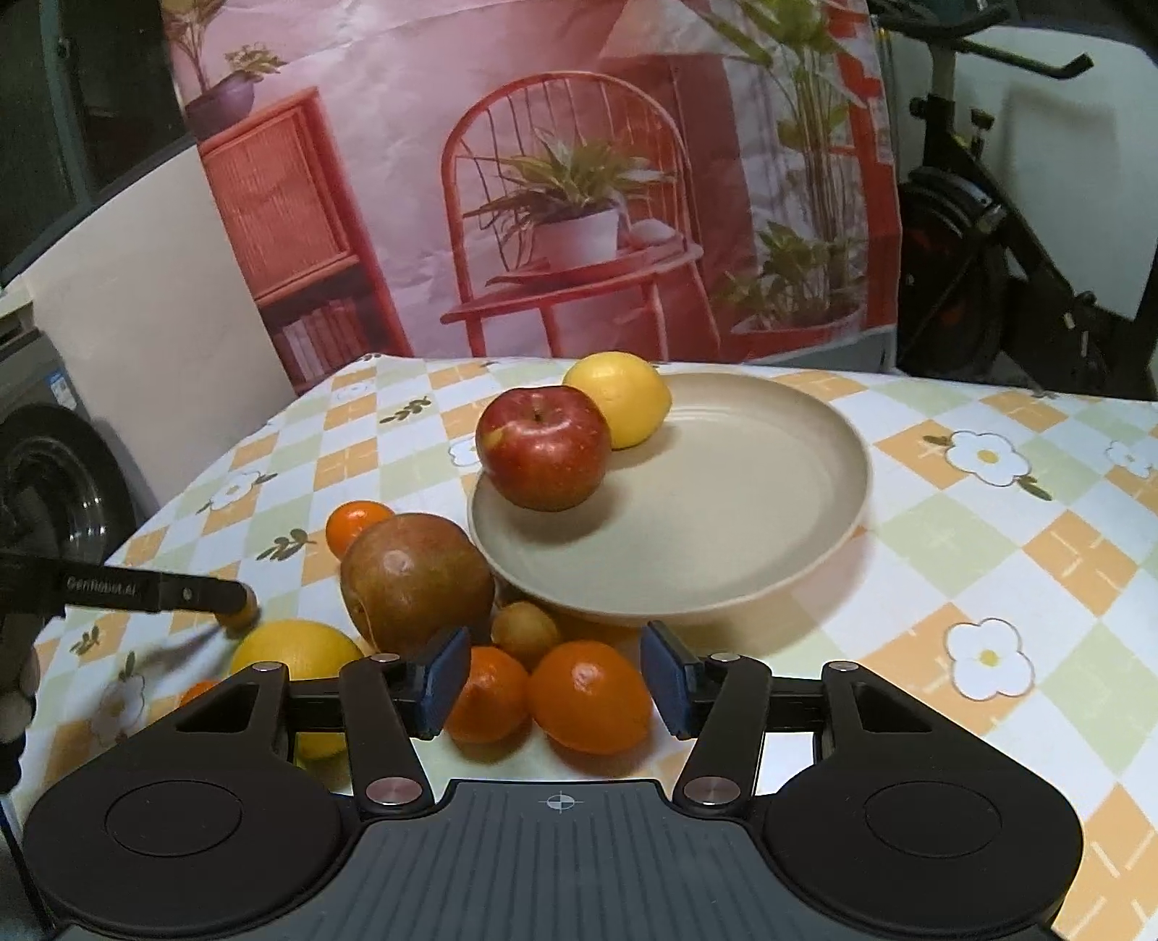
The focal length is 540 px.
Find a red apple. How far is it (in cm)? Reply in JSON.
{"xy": [543, 457], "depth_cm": 24.7}
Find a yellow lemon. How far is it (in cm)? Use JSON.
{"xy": [619, 397], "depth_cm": 28.7}
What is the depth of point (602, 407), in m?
0.29
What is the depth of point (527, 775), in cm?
17.4
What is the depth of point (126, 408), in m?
1.01
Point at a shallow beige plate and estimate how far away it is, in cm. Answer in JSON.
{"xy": [811, 507], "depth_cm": 23.7}
